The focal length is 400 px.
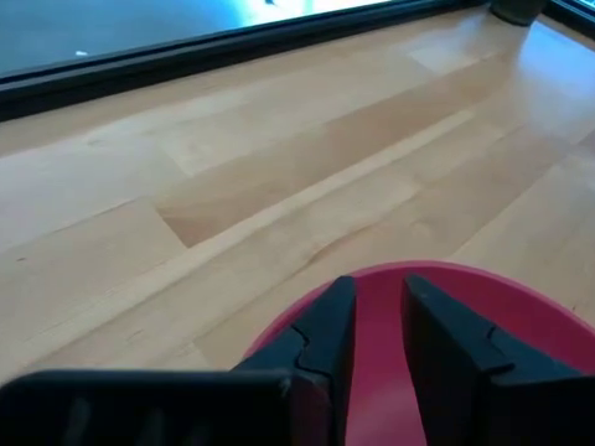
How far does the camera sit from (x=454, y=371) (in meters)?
0.062

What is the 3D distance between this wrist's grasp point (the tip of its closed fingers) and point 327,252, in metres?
0.130

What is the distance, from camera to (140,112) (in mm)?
289

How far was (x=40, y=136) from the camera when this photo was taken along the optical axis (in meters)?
0.260

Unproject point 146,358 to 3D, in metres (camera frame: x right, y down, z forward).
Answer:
(-0.067, 0.061, 0.187)

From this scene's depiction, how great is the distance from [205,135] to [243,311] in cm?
13.6

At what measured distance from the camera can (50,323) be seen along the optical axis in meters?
0.191

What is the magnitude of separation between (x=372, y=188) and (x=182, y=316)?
0.150 m

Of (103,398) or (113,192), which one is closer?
(103,398)

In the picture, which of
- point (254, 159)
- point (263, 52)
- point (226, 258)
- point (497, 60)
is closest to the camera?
point (226, 258)

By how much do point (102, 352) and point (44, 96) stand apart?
0.178 meters

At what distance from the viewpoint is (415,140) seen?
322 mm

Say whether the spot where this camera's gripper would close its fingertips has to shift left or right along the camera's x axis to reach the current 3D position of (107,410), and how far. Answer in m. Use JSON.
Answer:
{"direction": "left", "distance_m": 0.037}

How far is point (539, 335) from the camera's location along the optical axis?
13.7cm

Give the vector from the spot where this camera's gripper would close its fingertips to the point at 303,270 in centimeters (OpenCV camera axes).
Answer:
(-1.7, 0.7, 12.0)

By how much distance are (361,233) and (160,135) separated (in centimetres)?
14.9

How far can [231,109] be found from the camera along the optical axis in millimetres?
307

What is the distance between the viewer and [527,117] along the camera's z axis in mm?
377

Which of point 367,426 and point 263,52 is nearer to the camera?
point 367,426

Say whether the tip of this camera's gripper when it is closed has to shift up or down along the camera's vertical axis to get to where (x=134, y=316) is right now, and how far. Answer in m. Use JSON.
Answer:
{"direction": "down", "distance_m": 0.024}

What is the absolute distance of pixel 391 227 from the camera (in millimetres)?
258

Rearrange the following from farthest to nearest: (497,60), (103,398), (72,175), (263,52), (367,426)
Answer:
(497,60)
(263,52)
(72,175)
(367,426)
(103,398)

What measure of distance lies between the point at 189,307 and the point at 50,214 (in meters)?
0.093

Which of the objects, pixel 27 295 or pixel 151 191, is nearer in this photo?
pixel 27 295

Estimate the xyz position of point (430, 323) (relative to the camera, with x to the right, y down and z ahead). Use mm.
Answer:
(25, 19, 74)

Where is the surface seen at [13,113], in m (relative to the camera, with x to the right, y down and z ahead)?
(-0.175, -0.068, 0.265)
